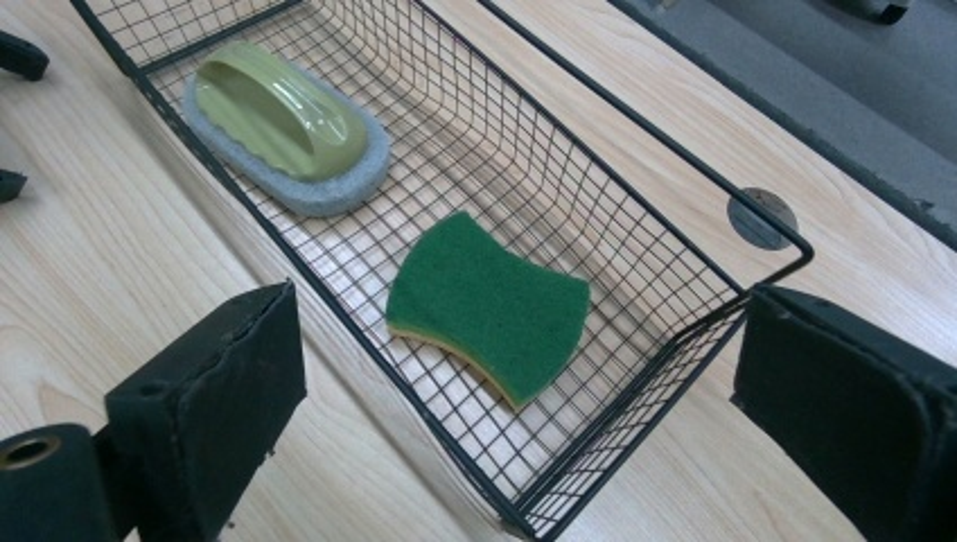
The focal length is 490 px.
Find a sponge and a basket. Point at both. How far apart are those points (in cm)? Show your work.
Sponge: at (479, 303), depth ≈ 25.8 cm
Basket: at (490, 159), depth ≈ 33.1 cm
Offset across the image ≈ 9.3 cm
Depth offset = 33.1 − 25.8 = 7.3 cm
Distance = √(offset across the image² + depth offset²) = √(9.3² + 7.3²) = 11.8 cm
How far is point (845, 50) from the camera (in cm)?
131.8
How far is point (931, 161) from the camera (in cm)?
118.6
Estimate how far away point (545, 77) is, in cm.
36.8
